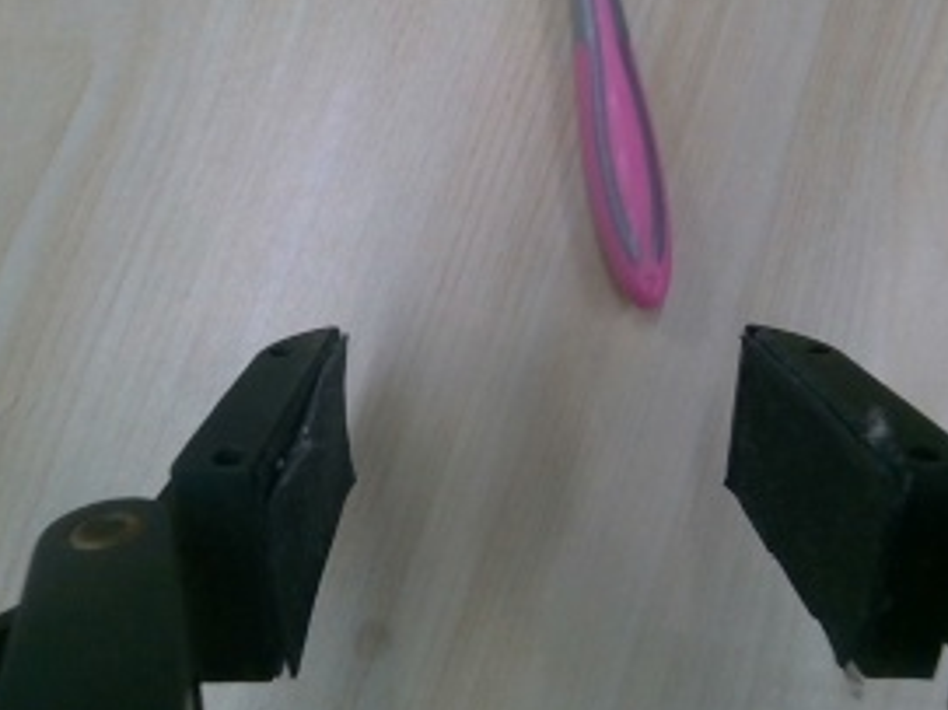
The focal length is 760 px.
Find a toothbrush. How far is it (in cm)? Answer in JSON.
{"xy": [620, 155], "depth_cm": 13.2}
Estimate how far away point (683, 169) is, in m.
0.14
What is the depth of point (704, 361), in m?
0.14
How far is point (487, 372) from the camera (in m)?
0.14
